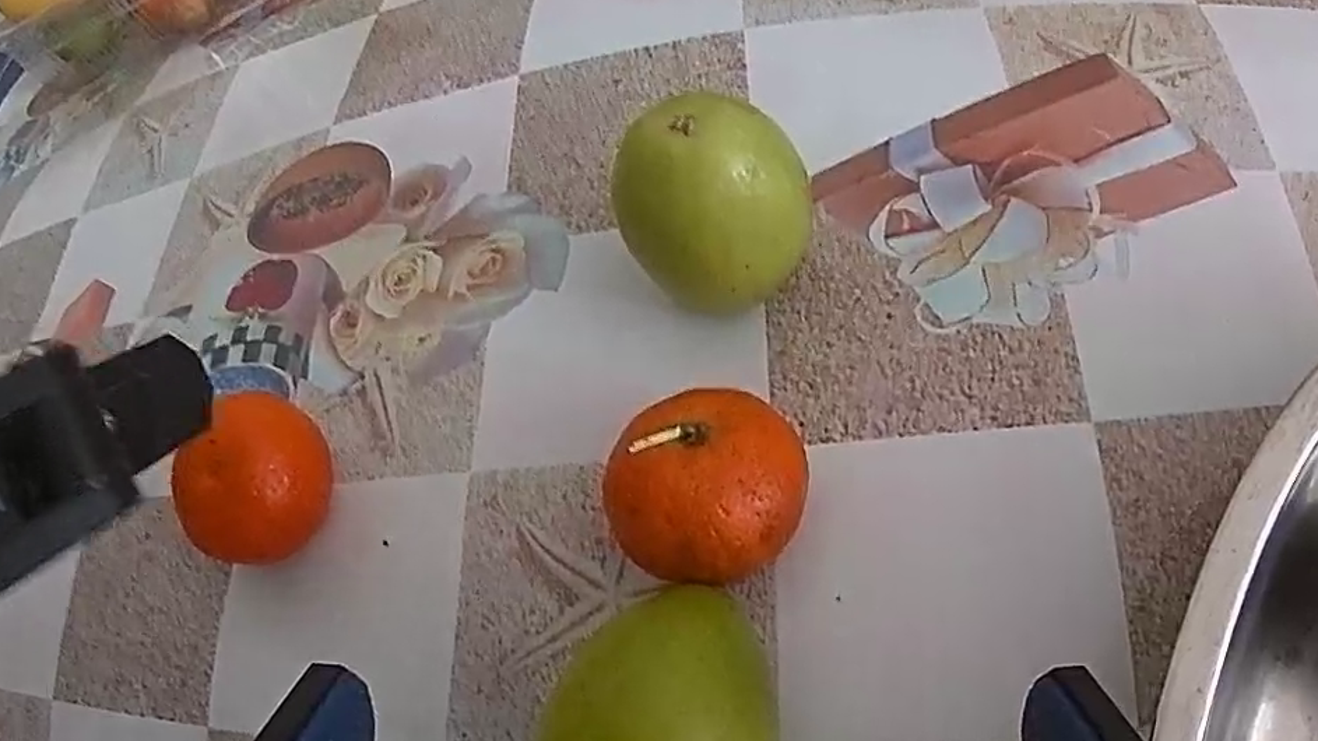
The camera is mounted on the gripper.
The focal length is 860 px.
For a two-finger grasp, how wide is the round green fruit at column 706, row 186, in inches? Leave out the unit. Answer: 1.5
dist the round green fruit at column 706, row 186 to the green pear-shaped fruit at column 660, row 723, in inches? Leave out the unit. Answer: 3.6
